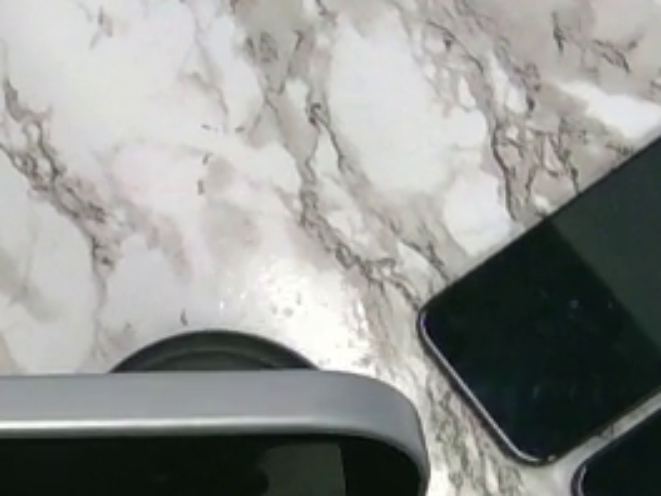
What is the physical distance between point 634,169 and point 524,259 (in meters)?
0.050

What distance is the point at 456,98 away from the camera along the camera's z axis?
39.8cm

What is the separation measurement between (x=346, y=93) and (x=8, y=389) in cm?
32.1

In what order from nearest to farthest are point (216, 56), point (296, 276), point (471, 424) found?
point (471, 424) → point (296, 276) → point (216, 56)

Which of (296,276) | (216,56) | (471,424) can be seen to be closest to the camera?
(471,424)

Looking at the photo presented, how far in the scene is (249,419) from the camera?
0.094 meters

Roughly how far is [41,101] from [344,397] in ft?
1.154

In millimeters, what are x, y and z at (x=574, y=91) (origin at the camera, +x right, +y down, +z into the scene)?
(89, -57, 395)

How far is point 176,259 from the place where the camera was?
0.388m

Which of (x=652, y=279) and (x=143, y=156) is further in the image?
(x=143, y=156)

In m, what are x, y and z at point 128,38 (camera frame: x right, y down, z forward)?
(-0.086, -0.089, 0.423)

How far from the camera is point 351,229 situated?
0.385 m

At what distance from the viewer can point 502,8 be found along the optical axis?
409 millimetres

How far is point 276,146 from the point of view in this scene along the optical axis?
0.400 meters

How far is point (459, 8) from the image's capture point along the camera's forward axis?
0.411 metres

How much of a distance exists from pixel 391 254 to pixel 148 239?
9.5 centimetres

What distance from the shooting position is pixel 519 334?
360 millimetres

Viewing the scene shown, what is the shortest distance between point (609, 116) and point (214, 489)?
0.320 metres

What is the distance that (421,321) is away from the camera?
36.6 centimetres

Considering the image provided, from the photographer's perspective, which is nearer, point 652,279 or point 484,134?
point 652,279

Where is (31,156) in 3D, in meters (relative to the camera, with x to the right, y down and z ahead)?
(-0.126, -0.039, 0.409)

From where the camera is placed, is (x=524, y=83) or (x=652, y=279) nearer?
(x=652, y=279)
